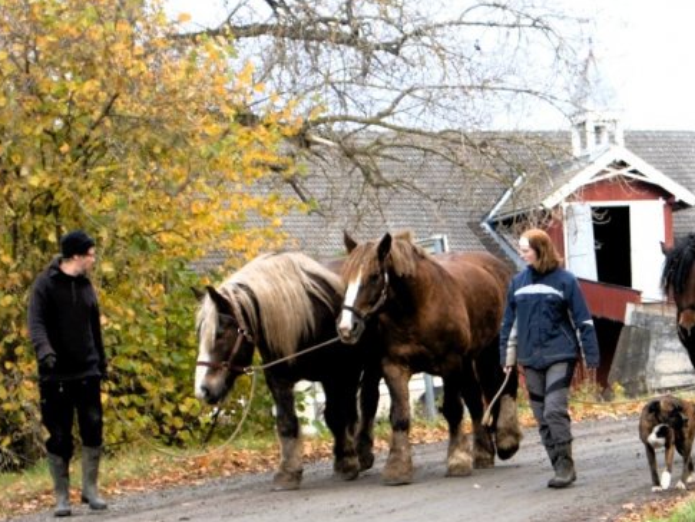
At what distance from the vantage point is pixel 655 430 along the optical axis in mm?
13486

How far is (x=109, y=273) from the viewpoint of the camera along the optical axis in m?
18.7

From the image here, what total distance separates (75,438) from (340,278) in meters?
5.17

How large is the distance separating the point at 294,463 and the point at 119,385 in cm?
474

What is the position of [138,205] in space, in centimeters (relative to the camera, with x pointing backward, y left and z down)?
(-1908, 191, -50)

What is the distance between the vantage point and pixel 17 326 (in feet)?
60.4

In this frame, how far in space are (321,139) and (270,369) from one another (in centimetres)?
1167

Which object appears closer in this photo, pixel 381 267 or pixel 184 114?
pixel 381 267

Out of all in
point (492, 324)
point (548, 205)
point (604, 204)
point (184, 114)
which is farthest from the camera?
point (604, 204)

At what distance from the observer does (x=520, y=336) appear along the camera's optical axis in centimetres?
1419

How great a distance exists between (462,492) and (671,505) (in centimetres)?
203

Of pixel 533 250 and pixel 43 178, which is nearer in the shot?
pixel 533 250

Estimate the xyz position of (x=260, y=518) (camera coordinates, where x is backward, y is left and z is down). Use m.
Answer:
(-13.39, 0.56, 1.67)

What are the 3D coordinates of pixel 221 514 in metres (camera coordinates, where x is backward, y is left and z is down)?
(-13.84, 0.84, 1.69)

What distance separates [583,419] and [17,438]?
717cm

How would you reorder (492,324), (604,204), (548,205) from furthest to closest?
(604,204)
(548,205)
(492,324)

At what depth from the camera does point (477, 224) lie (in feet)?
145

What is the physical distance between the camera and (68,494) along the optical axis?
14418 mm

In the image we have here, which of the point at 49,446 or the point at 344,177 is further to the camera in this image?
the point at 344,177

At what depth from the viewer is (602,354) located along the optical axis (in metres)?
38.9

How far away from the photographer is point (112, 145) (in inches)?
746

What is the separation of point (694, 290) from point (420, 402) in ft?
45.0

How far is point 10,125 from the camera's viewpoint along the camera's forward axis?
60.5ft
